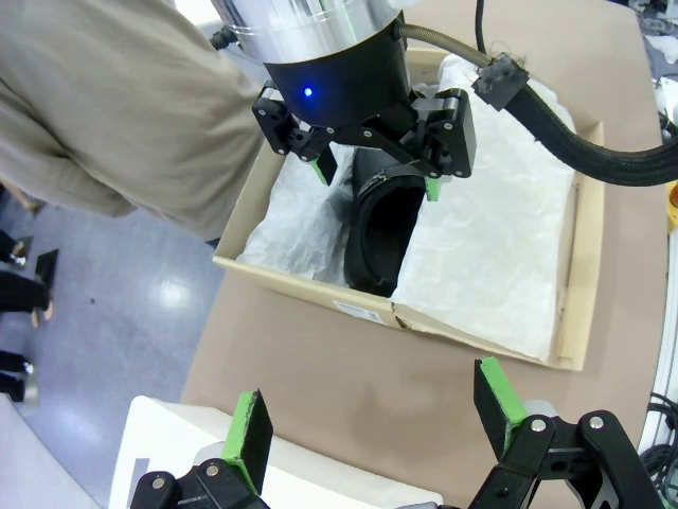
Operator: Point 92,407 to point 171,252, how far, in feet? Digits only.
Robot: 3.4
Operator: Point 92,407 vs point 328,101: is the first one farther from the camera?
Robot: yes
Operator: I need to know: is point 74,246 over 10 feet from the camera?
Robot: no
